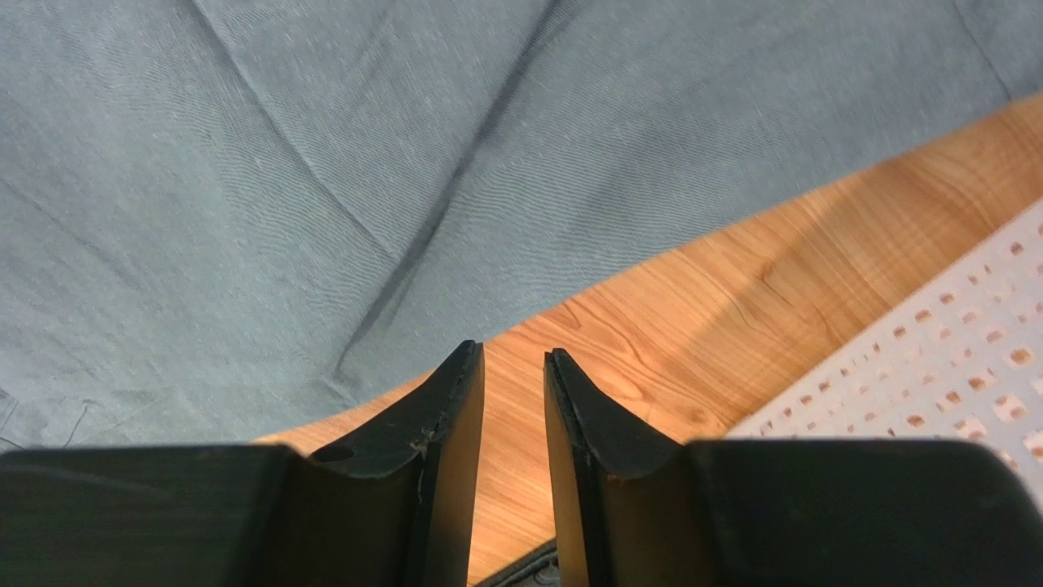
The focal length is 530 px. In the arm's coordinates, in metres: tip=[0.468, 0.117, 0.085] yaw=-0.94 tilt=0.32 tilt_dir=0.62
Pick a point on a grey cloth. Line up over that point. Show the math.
Grey cloth: at (320, 180)
Going straight down, the gripper lands at: (514, 244)
Offset right in the picture ≈ -0.071 m
Offset up in the picture ≈ 0.027 m
Picture right, in the arm's axes = (cos(yaw), sin(yaw)) = (cos(-0.94), sin(-0.94)) = (0.590, -0.808)
Picture up, in the arm's axes = (-sin(yaw), cos(yaw)) = (0.808, 0.590)
Move = offset right · picture right + offset up · picture up = -0.071 · (0.590, -0.808) + 0.027 · (0.808, 0.590) = (-0.020, 0.073) m
Goal = tip + move = (0.468, 0.117) + (-0.020, 0.073) = (0.448, 0.190) m
Distance to move = √((-0.020)² + 0.073²) = 0.076 m
Lined up to begin with (within 0.02 m)? 0.076 ≥ 0.02, so no
